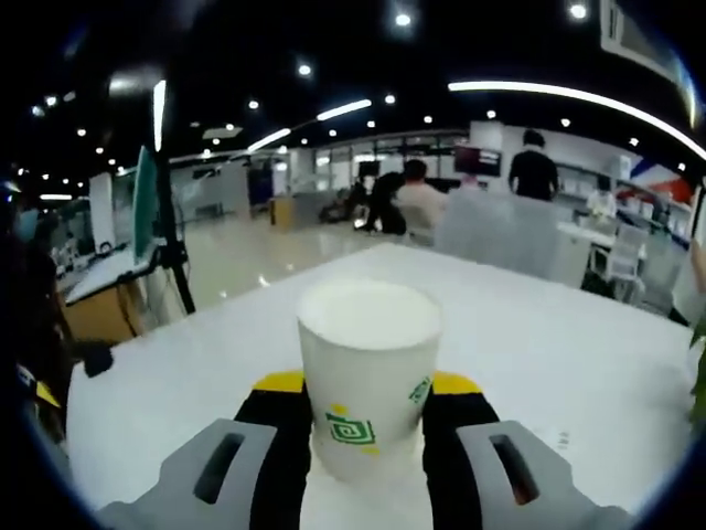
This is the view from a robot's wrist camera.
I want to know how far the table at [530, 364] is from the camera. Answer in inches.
I'd say 11.7 in.
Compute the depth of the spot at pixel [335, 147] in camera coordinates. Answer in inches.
Estimated at 196.2 in.
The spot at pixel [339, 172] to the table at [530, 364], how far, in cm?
My estimate is 553.8 cm.
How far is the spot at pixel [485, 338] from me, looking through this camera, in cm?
It's 38.0 cm away.
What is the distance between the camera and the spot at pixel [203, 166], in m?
Roughly 4.445 m.
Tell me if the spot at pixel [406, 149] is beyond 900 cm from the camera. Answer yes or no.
No.
